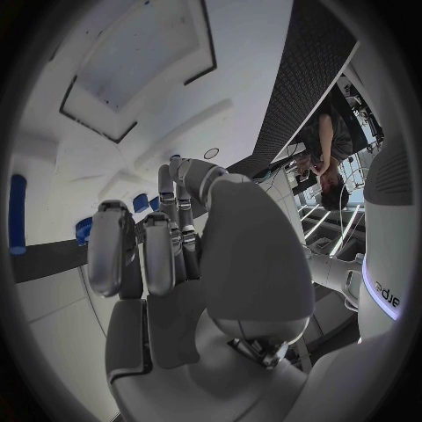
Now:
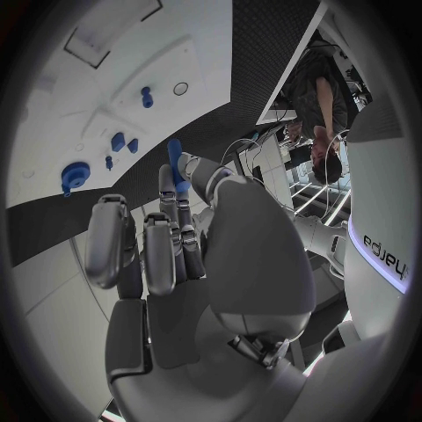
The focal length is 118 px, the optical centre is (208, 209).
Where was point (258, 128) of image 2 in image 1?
[271, 166]
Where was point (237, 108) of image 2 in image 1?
[257, 158]
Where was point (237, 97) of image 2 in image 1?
[259, 149]
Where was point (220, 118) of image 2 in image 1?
[239, 167]
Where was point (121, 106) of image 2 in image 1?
[147, 173]
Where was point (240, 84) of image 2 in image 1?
[264, 139]
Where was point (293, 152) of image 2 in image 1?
[299, 177]
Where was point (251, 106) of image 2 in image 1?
[268, 153]
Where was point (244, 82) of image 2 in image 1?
[268, 136]
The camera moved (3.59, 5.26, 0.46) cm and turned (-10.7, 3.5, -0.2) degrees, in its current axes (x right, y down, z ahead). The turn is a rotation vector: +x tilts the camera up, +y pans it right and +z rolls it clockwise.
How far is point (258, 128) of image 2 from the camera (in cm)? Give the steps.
In image 1: (271, 166)
Lens distortion: too large to triangulate
Depth ≈ 50.8 cm
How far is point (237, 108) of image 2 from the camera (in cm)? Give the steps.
In image 1: (257, 158)
Lens distortion: too large to triangulate
Depth ≈ 27.0 cm
